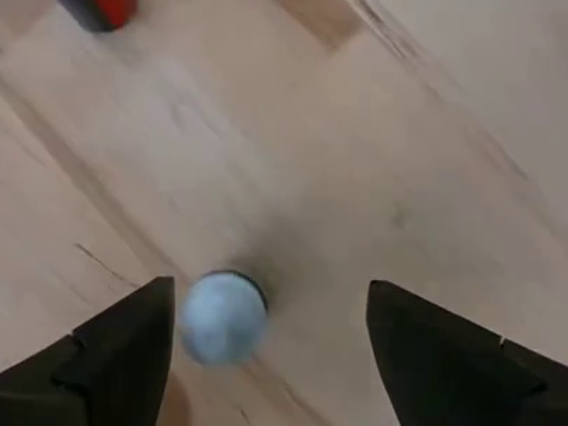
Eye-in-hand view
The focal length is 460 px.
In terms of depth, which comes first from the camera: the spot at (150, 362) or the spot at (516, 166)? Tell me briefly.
The spot at (150, 362) is nearer the lens.

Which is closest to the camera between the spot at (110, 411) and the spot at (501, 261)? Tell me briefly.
The spot at (110, 411), by the look of it.

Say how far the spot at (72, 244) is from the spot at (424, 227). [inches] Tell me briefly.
Roughly 3.9 inches in a straight line.

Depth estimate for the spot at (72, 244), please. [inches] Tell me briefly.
4.9 inches from the camera.

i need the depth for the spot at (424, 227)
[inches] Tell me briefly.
5.0 inches.

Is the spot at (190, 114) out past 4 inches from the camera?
Yes

